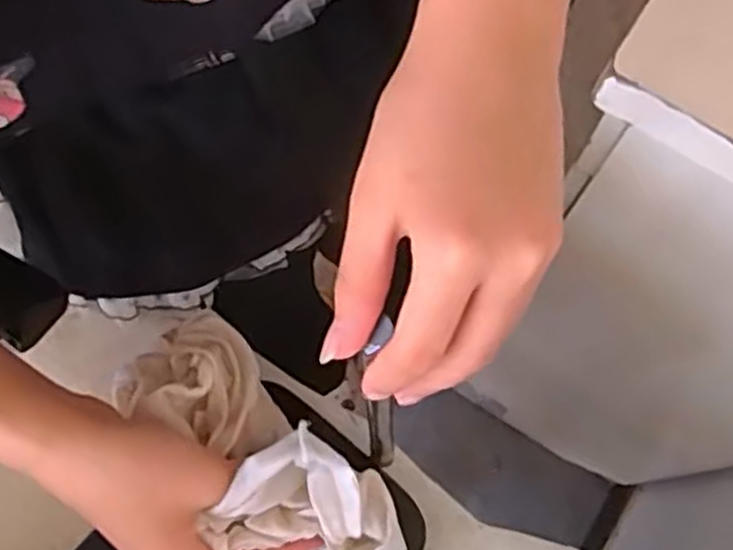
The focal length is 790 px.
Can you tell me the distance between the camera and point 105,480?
0.311 m

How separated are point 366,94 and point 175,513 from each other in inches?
8.04

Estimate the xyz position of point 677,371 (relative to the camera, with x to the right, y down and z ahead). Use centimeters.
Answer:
(27.8, 8.6, 69.3)

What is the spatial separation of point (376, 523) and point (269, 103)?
0.196 metres

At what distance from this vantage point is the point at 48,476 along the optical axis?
309mm

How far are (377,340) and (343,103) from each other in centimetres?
15.0

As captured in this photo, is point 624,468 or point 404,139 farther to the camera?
point 624,468

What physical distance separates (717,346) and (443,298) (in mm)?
478

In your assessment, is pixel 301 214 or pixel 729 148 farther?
pixel 301 214

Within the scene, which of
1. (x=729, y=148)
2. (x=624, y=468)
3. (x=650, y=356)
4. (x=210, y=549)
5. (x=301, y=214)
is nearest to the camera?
(x=210, y=549)

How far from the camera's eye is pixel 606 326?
725 millimetres

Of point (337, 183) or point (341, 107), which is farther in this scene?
point (337, 183)

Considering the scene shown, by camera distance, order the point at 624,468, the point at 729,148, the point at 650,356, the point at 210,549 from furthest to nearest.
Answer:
1. the point at 624,468
2. the point at 650,356
3. the point at 729,148
4. the point at 210,549

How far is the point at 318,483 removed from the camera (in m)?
0.346

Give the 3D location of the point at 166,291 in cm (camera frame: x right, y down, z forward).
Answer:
(-11.3, 0.9, 45.0)

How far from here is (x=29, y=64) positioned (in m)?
0.253

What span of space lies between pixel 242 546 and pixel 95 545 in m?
0.097

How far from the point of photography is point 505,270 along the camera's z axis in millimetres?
235

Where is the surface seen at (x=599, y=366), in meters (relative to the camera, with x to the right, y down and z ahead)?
(0.234, 0.092, 0.782)

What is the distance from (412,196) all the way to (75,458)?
17.3 centimetres

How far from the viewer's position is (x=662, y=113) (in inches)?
15.24

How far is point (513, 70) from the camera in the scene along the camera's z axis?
9.55 inches

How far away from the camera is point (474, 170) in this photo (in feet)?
0.753
